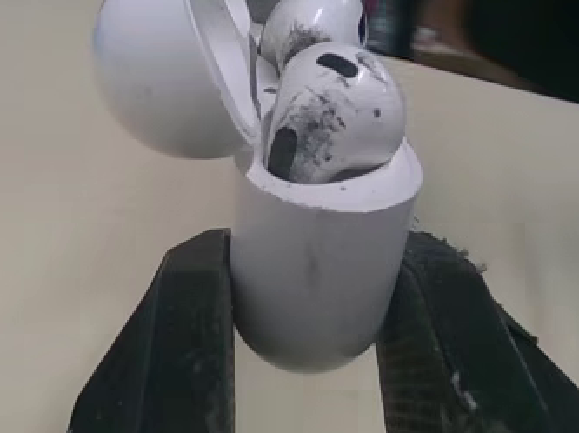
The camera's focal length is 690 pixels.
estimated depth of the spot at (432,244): 8 cm
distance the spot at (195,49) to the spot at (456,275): 4 cm
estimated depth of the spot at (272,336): 8 cm
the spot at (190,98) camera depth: 7 cm
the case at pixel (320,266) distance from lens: 7 cm
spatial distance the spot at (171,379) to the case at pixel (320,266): 2 cm
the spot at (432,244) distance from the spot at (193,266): 3 cm
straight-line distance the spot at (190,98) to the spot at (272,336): 3 cm
